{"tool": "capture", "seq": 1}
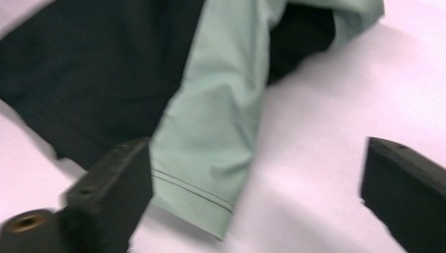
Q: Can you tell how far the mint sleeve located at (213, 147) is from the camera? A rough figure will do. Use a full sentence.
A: The camera sees the mint sleeve located at (213, 147) at a depth of 14 centimetres.
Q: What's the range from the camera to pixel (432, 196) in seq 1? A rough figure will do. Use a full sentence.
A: Pixel (432, 196) in seq 1 lies at roughly 6 centimetres from the camera.
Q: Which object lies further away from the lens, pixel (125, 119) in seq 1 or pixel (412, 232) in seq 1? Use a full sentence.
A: Comparing how far pixel (125, 119) in seq 1 and pixel (412, 232) in seq 1 are from the camera, the farther is pixel (125, 119) in seq 1.
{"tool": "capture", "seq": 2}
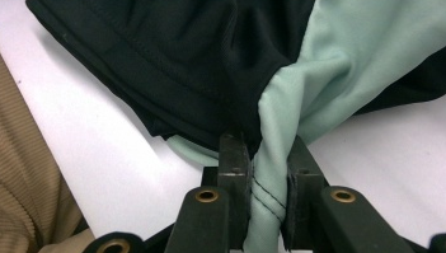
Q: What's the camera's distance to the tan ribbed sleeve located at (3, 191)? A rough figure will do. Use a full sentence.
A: The depth of the tan ribbed sleeve located at (3, 191) is 21 centimetres.
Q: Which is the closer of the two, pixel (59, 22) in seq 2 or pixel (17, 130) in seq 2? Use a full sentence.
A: Pixel (59, 22) in seq 2 and pixel (17, 130) in seq 2 differ in depth, and the closer of them is pixel (59, 22) in seq 2.
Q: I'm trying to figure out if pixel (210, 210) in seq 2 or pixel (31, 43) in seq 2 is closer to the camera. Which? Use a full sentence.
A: Of pixel (210, 210) in seq 2 and pixel (31, 43) in seq 2, the camera is closer to pixel (210, 210) in seq 2.
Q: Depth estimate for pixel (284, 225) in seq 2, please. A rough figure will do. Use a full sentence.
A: The camera is separated from pixel (284, 225) in seq 2 by 8 centimetres.
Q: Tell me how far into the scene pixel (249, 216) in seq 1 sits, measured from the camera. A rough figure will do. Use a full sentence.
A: The distance between the camera and pixel (249, 216) in seq 1 comes out to 14 centimetres.
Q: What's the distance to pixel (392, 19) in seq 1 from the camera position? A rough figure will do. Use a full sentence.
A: The estimated depth of pixel (392, 19) in seq 1 from the camera is 22 centimetres.
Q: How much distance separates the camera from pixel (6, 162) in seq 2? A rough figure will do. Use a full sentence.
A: The camera sees pixel (6, 162) in seq 2 at a depth of 22 centimetres.
